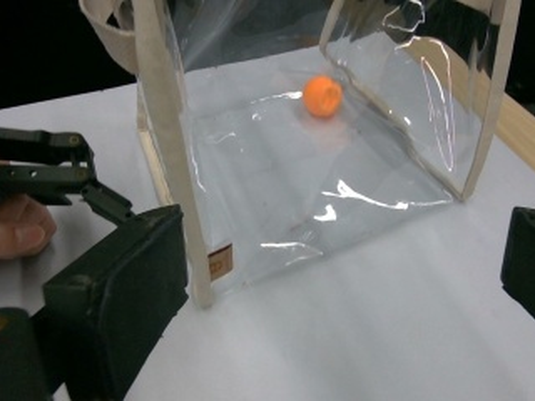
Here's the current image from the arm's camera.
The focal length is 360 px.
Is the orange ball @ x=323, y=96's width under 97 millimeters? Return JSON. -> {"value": true}
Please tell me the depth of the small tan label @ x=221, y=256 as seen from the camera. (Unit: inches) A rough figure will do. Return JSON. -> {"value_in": 9}
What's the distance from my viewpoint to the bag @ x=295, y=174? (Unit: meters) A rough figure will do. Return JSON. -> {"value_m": 0.34}
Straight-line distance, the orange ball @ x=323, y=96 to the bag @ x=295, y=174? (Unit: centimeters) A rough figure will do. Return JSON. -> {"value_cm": 9}
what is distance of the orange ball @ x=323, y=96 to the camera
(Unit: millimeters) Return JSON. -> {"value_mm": 377}
